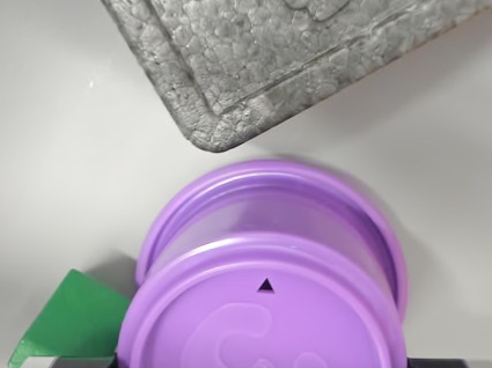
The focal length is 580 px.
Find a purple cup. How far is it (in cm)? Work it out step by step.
Location: (262, 346)
Edges: (123, 326), (401, 326)
Size in pixels = 401 - 123 = 278 px
Physical size: about 4.9 cm
Distance from the camera = focal length * physical size / size in pixels = 580 * 4.9 / 278 = 10.2 cm
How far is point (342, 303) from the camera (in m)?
0.100
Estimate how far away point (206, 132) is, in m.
0.100
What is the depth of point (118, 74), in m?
0.118
